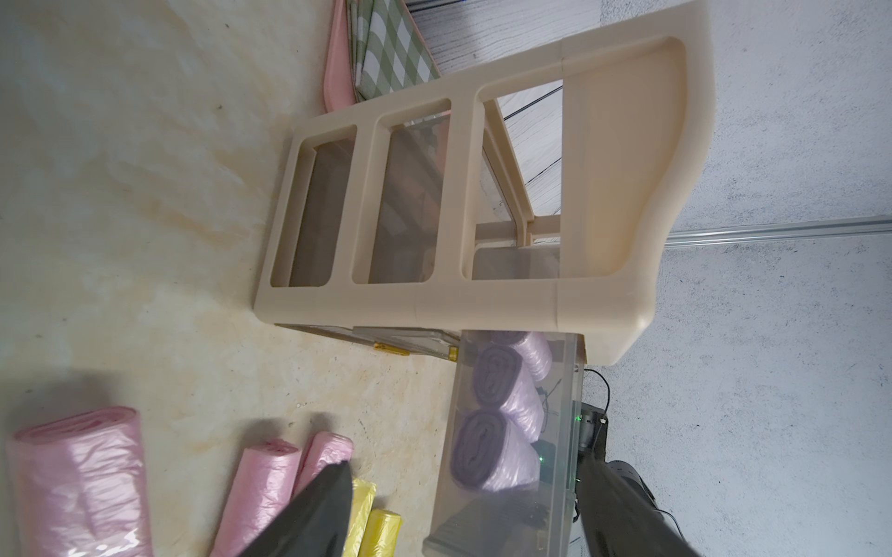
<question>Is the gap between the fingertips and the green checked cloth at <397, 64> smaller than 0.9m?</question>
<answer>yes</answer>
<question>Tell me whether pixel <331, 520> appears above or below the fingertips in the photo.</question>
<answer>below</answer>
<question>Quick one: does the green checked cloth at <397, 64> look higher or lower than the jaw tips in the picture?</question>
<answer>higher</answer>
